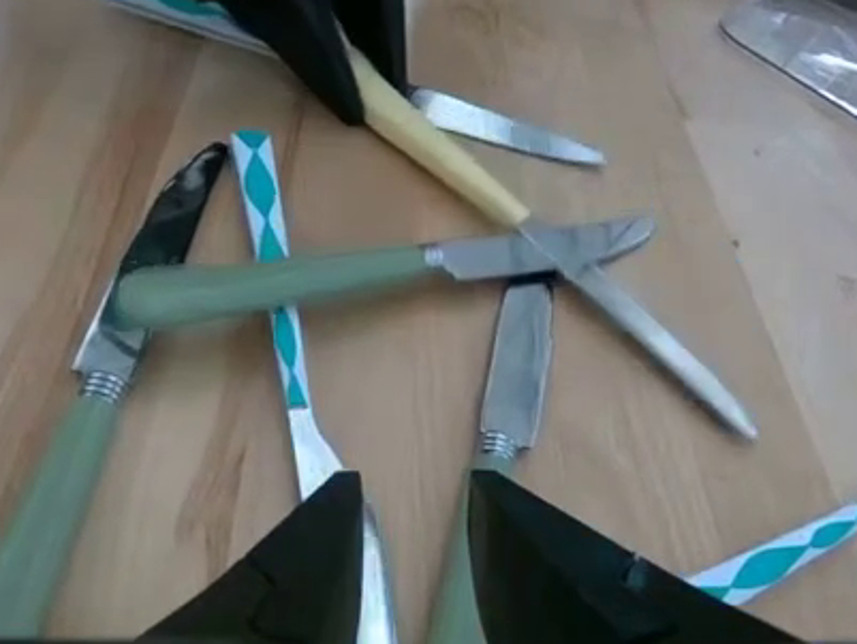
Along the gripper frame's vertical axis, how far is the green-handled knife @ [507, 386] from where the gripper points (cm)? down by 2.2 cm
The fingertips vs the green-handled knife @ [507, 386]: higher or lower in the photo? lower
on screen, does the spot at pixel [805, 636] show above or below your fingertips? below
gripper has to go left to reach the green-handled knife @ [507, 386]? nope
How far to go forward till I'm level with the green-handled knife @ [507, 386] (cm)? 10.4 cm
